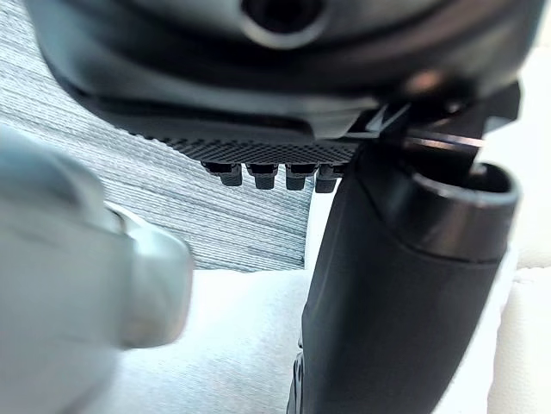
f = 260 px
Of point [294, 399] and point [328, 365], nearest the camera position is point [328, 365].
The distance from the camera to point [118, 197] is 355 millimeters.
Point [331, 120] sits 54 millimeters from the camera.
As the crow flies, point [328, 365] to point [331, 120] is 57 millimeters.
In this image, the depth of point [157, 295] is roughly 122 millimeters.
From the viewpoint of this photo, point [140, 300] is 109 millimeters away.
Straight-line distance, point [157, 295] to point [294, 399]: 76 millimeters.
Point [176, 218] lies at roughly 384 millimeters from the camera.
